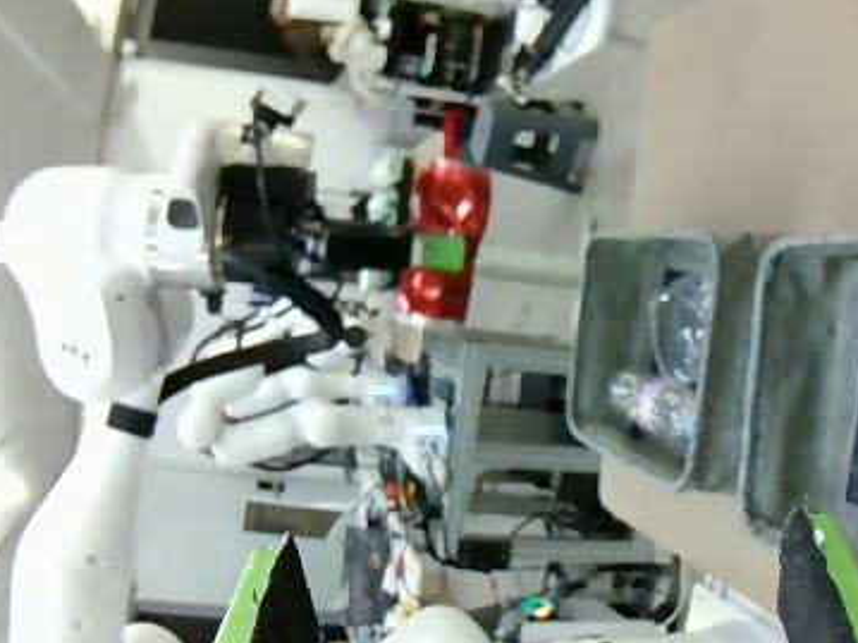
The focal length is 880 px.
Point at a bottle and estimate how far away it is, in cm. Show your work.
Location: (656, 402)
Opposite edges: (641, 429), (667, 378)
Apparent size = sqrt((667 - 641)^2 + (429 - 378)^2) = 57 px
True size ≈ 5.7 cm
Distance from the camera = focal length * true size / apparent size = 880 * 5.7 / 57 = 88.0 cm
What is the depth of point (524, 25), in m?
2.015
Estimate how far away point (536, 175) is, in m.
3.708
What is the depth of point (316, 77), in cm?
562.1
